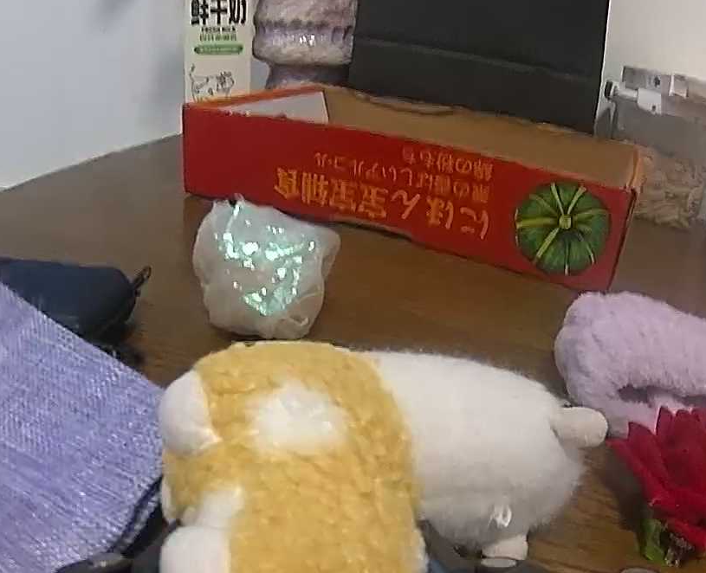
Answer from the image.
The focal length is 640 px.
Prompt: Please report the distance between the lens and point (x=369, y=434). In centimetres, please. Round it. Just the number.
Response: 13

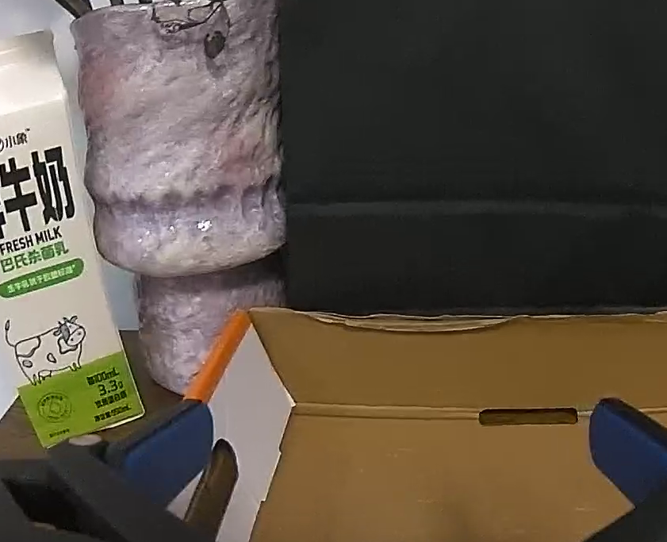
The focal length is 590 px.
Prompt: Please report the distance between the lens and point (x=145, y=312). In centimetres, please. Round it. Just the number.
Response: 36

